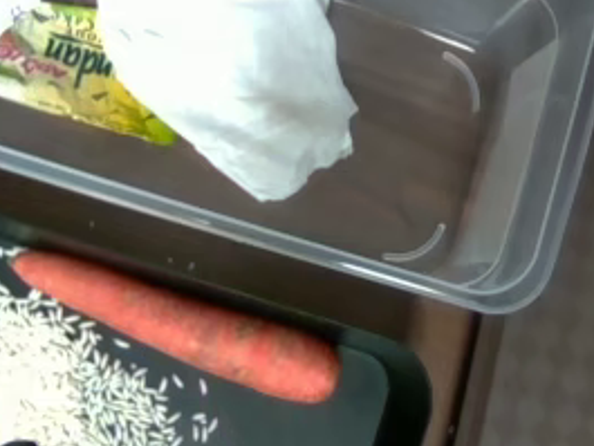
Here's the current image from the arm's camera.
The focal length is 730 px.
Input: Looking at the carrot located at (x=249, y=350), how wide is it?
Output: 0.022m
